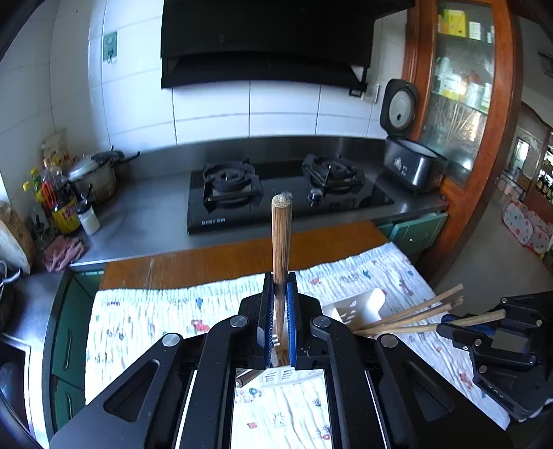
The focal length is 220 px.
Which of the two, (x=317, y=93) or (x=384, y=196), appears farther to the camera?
(x=317, y=93)

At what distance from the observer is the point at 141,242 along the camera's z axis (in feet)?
1.761

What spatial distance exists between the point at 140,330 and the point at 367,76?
1.324 meters

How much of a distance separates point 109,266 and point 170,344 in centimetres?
55.8

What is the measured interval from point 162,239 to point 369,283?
0.549m

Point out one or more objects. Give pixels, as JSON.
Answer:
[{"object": "wooden chopstick", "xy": [281, 242]}]

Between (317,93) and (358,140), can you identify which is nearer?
(317,93)

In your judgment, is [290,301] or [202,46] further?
[202,46]

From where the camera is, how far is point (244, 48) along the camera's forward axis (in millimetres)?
602

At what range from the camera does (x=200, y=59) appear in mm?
619

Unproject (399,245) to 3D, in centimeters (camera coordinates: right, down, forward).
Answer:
(51.0, 8.6, 79.8)

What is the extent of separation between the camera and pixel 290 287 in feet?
0.361

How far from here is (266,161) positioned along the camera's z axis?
3.272ft

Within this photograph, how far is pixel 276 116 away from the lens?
905 millimetres

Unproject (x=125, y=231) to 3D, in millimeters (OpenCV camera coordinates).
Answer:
(-474, 22, 568)

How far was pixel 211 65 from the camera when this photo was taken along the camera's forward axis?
0.643 m

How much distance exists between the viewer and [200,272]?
1.522ft

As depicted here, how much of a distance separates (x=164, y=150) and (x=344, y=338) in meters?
0.979
